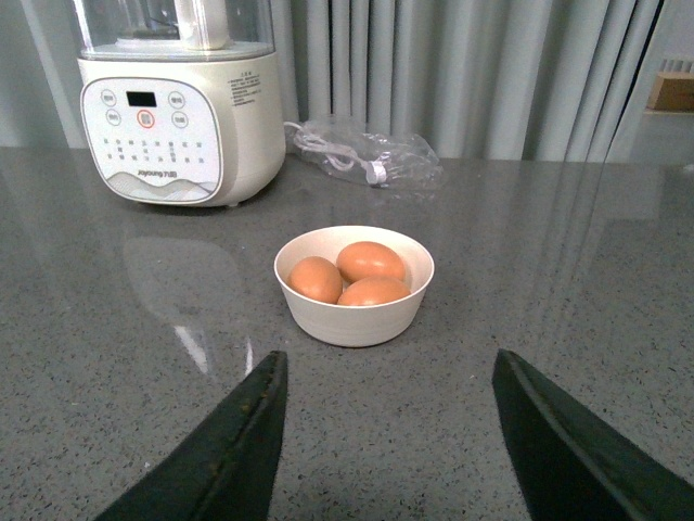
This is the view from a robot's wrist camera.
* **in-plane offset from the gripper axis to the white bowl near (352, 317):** left by 0.5 cm, then down by 10.1 cm
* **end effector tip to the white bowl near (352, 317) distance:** 18.3 cm
